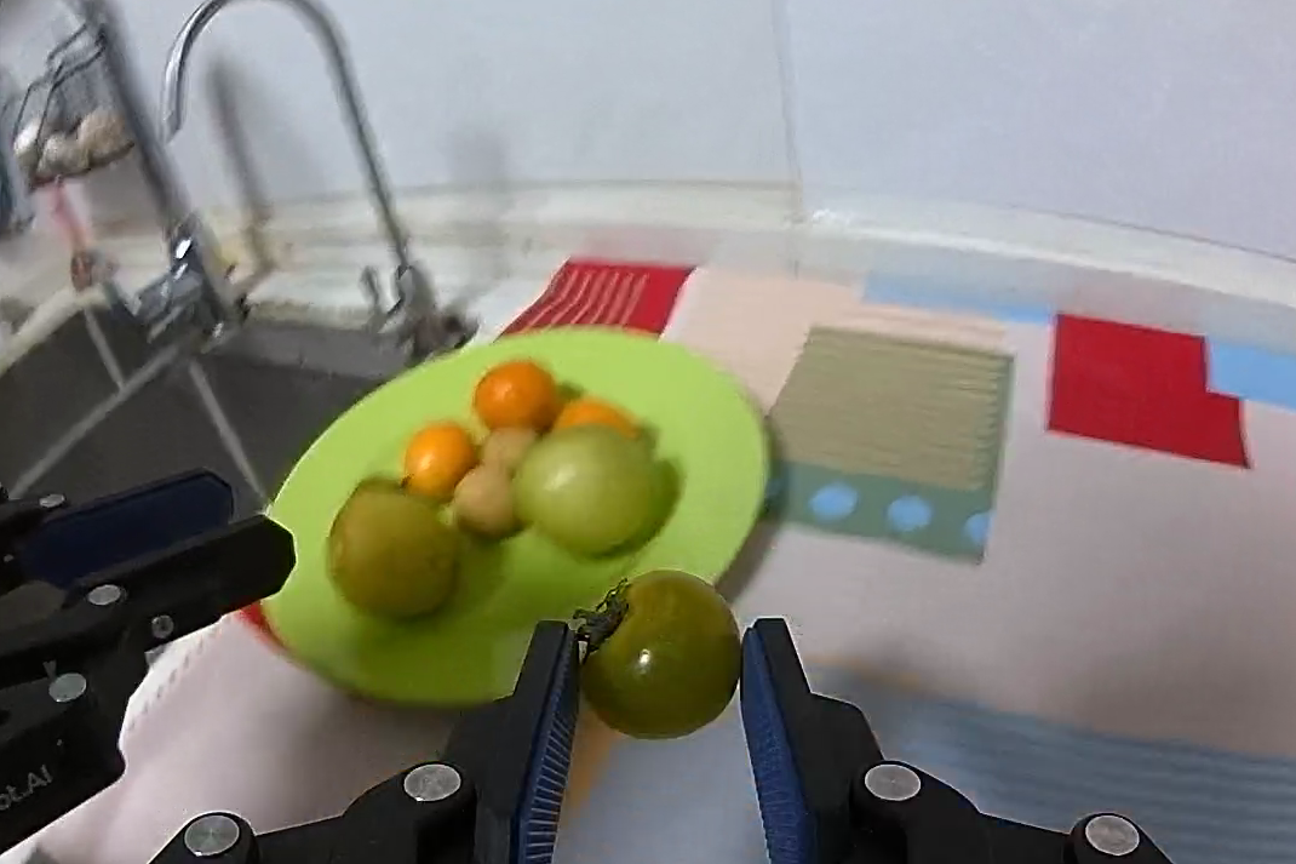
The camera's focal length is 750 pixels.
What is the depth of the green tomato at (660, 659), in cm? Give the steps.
Real size ≈ 2.8 cm
Edge pixels: (656, 571), (664, 738)
Size in pixels = √((664 - 656)² + (738 - 571)²) = 167 px
Distance = focal length · real size / size in pixels = 750 · 2.8 / 167 = 12.6 cm
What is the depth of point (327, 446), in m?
0.34
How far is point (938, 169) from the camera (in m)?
0.35
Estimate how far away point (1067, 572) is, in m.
0.24
